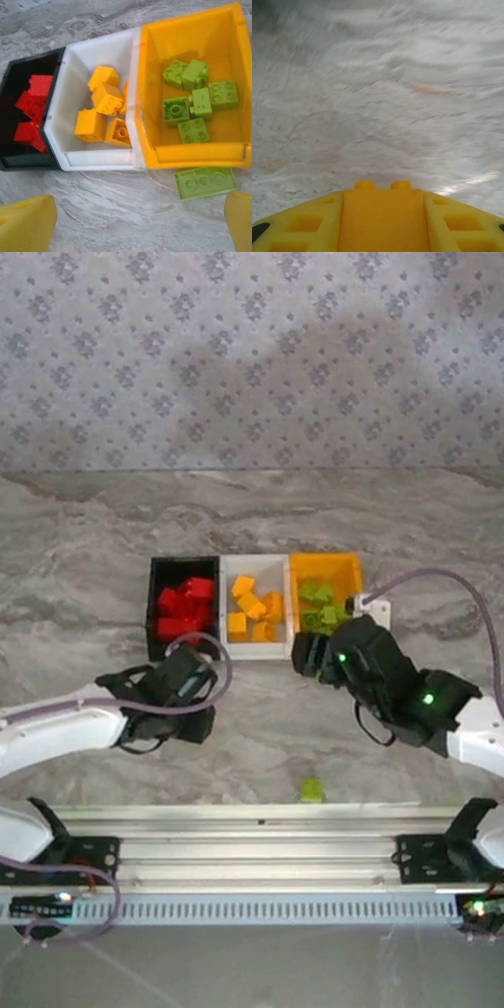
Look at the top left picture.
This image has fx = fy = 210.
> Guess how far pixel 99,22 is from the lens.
44.6 centimeters
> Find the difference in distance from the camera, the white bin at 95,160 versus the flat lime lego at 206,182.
3.6 centimeters
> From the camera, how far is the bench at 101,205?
27.6 centimeters
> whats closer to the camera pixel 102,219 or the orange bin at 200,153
the orange bin at 200,153
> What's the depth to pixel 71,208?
29.2 centimeters
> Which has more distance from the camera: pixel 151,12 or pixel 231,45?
pixel 151,12
